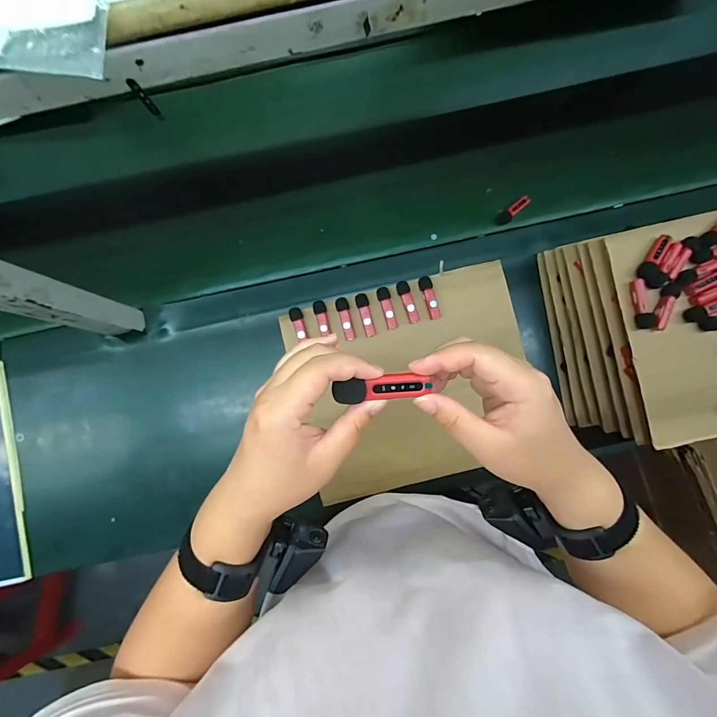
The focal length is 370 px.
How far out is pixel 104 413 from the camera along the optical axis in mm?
636

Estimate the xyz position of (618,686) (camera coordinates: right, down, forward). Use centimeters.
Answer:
(13.2, 16.6, 18.7)

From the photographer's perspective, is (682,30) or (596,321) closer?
(596,321)

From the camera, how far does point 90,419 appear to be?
636 mm

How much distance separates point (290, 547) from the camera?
0.901ft

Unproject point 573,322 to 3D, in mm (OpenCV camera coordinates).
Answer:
(340, -57, 584)

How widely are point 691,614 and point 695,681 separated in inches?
3.09

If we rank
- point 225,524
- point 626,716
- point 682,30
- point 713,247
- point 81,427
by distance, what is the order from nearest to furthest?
point 626,716 → point 225,524 → point 713,247 → point 81,427 → point 682,30

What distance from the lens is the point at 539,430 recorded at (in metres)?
0.221

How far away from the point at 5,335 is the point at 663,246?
3.399 ft

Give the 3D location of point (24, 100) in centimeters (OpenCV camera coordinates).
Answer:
(-20.4, -15.8, 22.5)

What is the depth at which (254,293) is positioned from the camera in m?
0.652

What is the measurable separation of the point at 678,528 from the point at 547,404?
80.8 cm

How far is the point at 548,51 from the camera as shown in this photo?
764 mm

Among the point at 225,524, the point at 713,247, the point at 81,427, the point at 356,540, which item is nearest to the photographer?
the point at 225,524

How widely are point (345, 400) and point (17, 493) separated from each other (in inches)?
28.37

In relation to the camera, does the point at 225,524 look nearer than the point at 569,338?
Yes

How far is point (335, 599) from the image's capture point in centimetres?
24.8

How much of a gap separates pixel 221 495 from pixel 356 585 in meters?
0.114

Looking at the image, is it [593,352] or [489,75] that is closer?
[593,352]

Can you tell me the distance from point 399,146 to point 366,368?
2.438ft

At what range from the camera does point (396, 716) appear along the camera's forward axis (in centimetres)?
17.8

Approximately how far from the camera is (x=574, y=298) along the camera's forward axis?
57.5 centimetres
